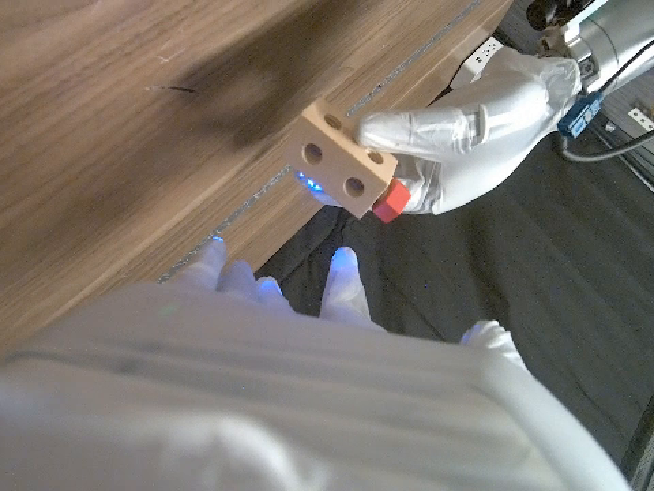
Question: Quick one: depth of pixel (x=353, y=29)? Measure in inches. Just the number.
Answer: 12.2

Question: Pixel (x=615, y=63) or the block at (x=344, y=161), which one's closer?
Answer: block at (x=344, y=161)

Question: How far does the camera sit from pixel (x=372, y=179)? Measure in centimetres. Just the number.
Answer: 17.2

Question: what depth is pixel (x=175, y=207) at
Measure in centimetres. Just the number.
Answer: 27.6

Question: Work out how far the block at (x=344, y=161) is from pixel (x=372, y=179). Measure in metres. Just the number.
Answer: 0.018

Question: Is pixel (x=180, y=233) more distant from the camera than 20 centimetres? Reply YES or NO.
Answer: YES

